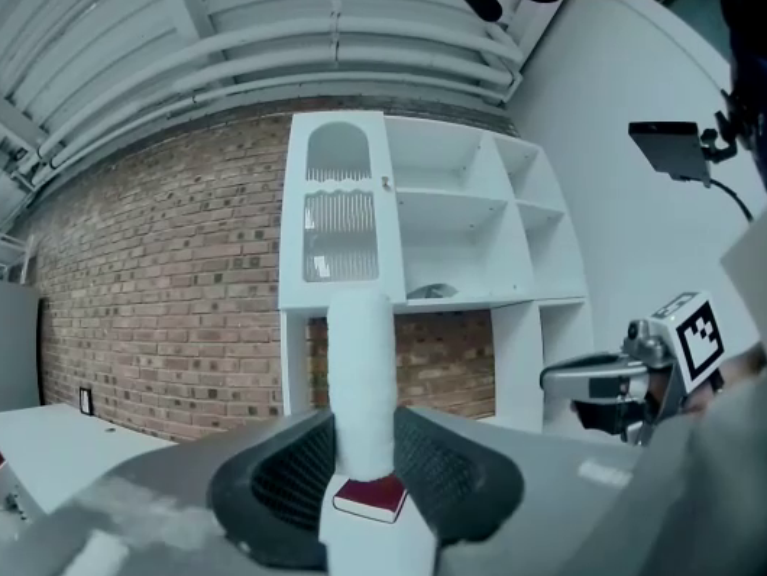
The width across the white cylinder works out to 3cm.
